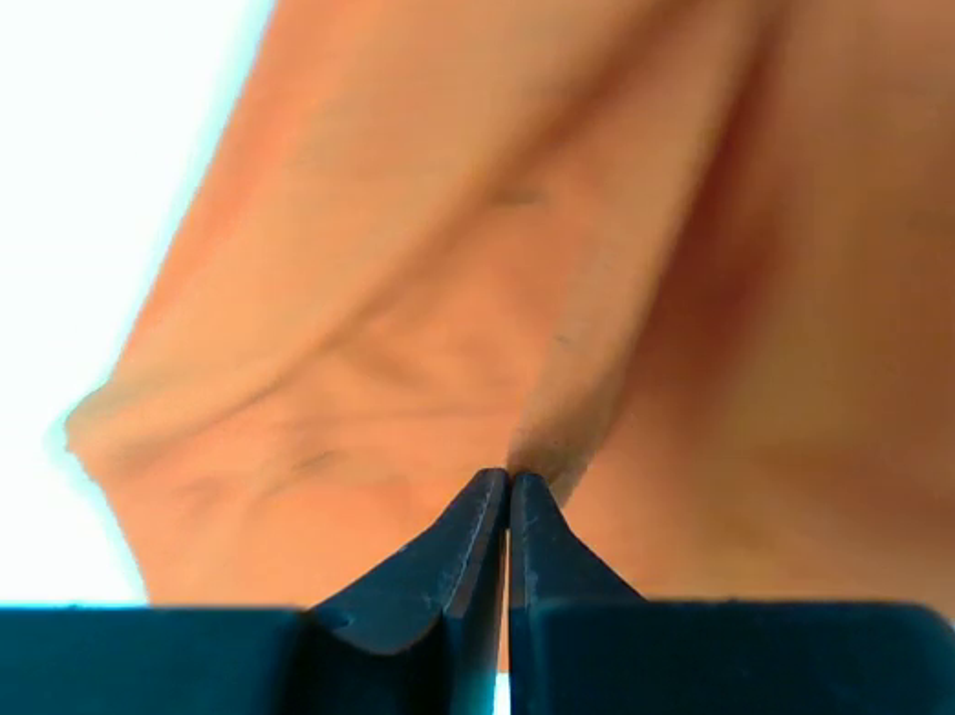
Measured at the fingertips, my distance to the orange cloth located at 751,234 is 77 mm.
